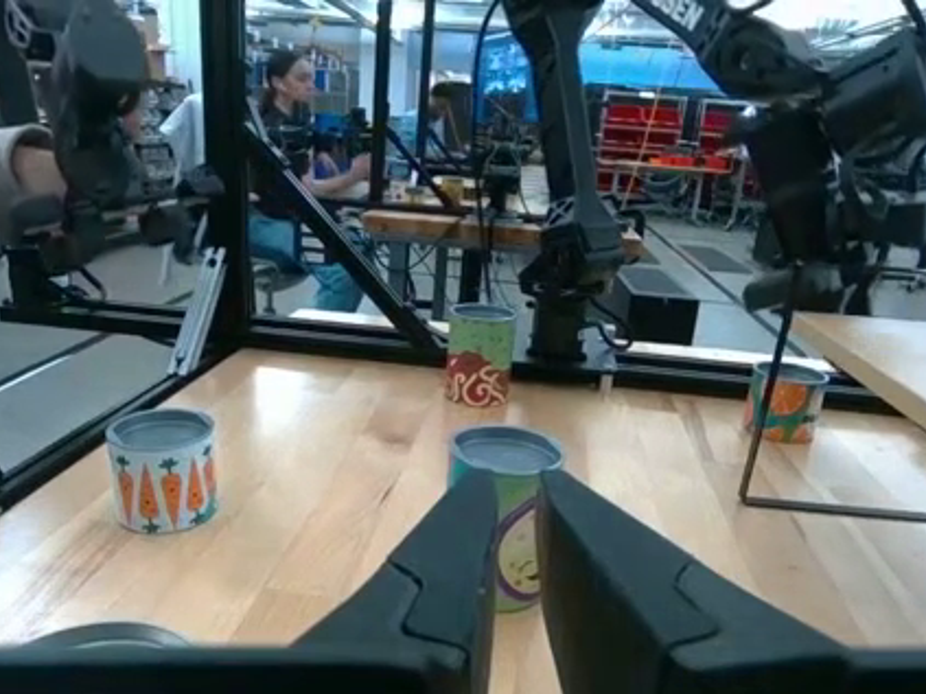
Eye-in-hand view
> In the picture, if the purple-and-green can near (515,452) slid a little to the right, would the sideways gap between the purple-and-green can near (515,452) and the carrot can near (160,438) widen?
Yes.
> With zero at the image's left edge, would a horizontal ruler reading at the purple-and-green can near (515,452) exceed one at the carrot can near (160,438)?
Yes.
